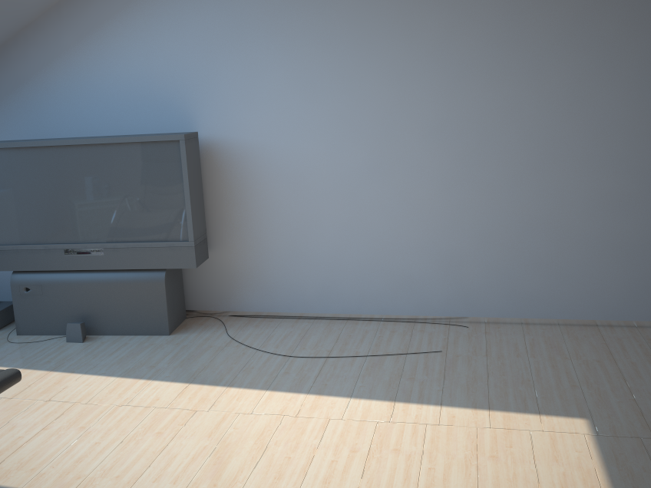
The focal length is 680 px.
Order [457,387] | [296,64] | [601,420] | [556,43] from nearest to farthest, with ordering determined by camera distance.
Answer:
[601,420] < [457,387] < [556,43] < [296,64]

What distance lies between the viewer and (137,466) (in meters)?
3.17

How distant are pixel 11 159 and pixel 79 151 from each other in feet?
1.74

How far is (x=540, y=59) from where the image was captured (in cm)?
447

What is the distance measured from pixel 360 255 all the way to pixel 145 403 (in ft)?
6.28

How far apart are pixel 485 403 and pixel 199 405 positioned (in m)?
1.57

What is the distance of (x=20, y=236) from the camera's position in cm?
498

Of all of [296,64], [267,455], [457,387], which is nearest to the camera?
[267,455]

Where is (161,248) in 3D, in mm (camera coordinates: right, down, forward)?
(-1176, 30, 4855)

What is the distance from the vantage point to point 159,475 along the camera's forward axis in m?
3.09

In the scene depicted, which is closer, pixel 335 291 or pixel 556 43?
pixel 556 43

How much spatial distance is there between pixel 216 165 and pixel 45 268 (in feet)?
4.87

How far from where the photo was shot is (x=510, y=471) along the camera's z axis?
9.88 feet

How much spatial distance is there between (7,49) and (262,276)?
265 cm

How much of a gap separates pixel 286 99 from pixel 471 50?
4.30ft

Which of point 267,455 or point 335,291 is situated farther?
point 335,291

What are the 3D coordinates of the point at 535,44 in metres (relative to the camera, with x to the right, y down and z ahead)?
(1.36, -1.29, 4.45)

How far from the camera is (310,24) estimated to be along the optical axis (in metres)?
4.72

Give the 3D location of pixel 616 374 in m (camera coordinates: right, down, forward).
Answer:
(1.68, 0.75, 3.97)

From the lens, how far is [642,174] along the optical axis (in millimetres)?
4496

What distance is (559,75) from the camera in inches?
176

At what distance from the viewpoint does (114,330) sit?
16.4ft

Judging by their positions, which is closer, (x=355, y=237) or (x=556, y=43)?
(x=556, y=43)
